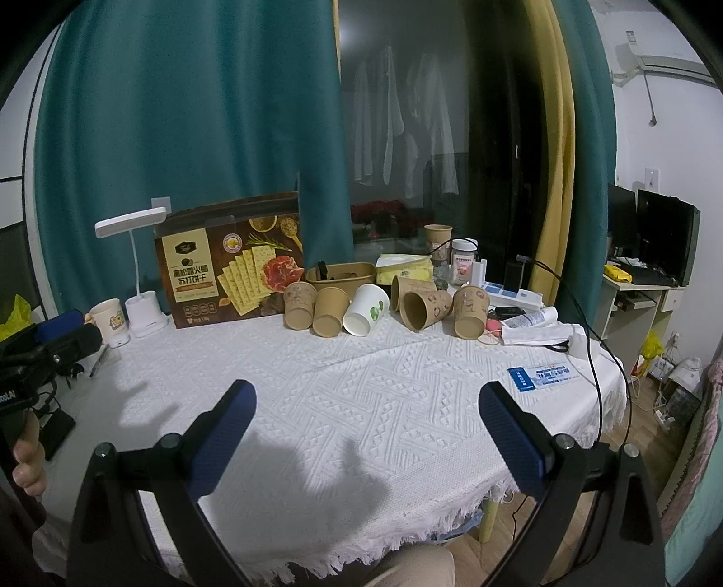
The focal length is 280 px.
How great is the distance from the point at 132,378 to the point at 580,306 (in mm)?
1334

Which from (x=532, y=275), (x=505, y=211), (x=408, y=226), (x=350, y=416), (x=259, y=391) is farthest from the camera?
(x=408, y=226)

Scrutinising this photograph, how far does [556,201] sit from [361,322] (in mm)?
829

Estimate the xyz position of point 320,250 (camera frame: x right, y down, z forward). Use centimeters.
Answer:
(-11.3, -13.1, 68.3)

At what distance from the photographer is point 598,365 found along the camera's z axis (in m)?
0.34

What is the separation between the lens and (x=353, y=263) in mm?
723

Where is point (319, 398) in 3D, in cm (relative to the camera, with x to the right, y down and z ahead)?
(-6.2, 13.1, 35.9)

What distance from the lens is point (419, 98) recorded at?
42.95 inches

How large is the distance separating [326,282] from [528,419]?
1.875 feet

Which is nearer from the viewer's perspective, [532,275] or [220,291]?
[220,291]

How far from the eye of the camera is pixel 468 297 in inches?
18.70

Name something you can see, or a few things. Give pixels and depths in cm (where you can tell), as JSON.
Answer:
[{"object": "blue card", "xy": [541, 376], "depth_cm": 35.2}, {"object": "brown bowl", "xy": [342, 275]}]

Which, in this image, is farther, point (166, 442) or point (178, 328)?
point (178, 328)

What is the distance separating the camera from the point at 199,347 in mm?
473

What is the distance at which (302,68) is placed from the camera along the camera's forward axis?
446 millimetres

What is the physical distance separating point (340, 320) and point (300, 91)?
0.52 metres

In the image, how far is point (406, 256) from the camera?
0.65 meters

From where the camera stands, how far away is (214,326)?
0.55 m
